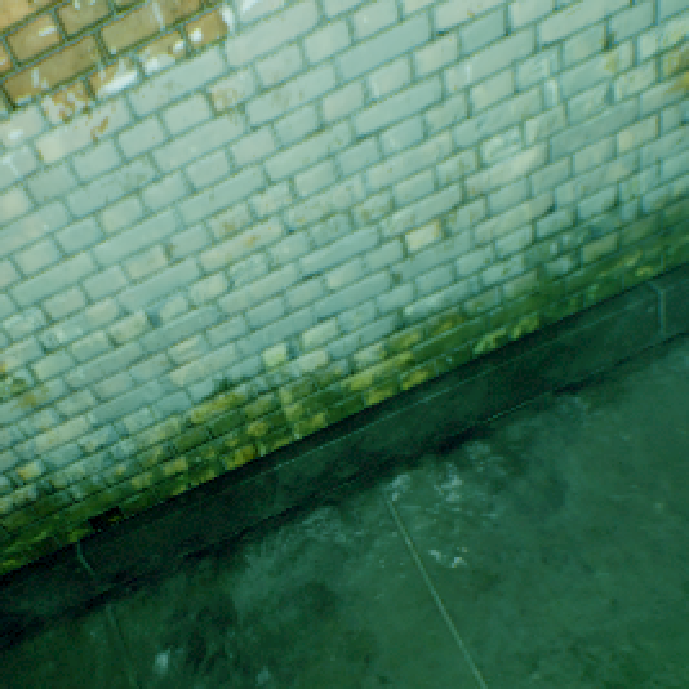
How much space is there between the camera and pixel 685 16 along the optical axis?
10.3ft

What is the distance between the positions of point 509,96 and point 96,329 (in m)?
1.56

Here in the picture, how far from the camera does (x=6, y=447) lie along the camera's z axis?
2984 millimetres

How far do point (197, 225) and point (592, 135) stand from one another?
1.39 metres

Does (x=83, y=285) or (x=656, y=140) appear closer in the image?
(x=83, y=285)

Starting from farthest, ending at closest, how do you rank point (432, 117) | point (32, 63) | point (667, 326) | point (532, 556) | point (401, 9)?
point (667, 326), point (532, 556), point (432, 117), point (401, 9), point (32, 63)

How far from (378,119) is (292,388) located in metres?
0.99

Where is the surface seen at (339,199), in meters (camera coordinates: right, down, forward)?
(-0.04, -0.46, 3.00)

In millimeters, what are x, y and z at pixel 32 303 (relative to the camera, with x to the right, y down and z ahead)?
(-1069, -140, 2775)

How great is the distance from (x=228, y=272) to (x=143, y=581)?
1.35 meters

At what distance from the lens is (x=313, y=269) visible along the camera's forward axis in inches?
122

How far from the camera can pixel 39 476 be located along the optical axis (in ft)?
10.1

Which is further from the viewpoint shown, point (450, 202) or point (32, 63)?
point (450, 202)

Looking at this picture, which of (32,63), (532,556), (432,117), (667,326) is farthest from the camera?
(667,326)

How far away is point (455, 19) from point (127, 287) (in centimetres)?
130

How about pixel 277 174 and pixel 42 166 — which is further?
pixel 277 174

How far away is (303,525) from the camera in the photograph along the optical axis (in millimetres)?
3358

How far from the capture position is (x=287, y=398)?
10.9ft

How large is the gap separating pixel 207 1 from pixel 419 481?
186cm

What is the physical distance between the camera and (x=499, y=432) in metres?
3.48

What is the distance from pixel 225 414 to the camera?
3252 mm

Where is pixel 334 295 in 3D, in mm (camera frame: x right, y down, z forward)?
(-59, -157, 3170)

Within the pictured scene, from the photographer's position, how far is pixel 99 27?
2489mm
